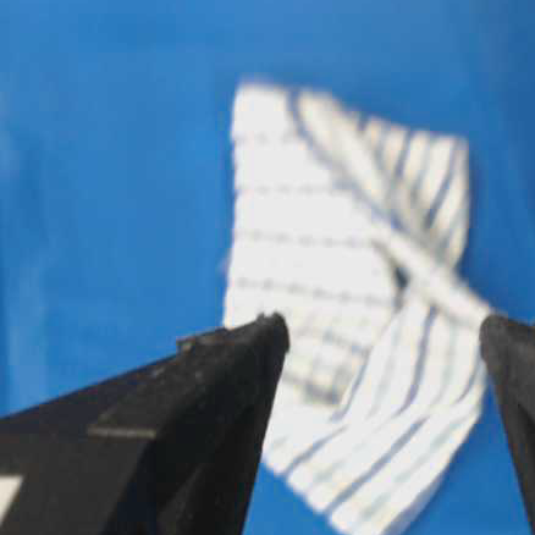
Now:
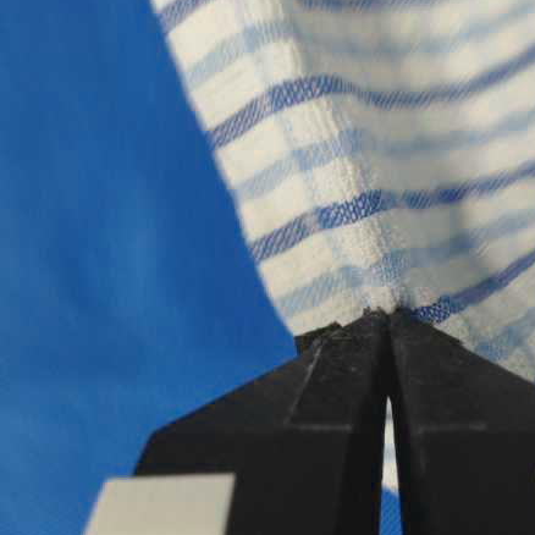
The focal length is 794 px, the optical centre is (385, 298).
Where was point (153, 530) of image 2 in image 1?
moved
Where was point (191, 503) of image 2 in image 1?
moved
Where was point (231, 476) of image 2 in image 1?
on the gripper
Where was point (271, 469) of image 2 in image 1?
on the gripper
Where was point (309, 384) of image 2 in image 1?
on the gripper
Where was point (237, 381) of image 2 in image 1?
on the gripper
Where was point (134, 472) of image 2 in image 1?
on the gripper
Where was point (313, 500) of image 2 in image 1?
on the gripper
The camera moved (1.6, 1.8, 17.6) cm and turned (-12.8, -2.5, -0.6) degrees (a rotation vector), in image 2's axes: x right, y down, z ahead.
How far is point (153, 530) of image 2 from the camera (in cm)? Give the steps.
In image 1: it moved, so can't triangulate
Depth by eye ≈ 7.7 cm
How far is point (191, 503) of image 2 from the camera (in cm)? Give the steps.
In image 1: it moved, so can't triangulate
Depth by eye ≈ 7.8 cm
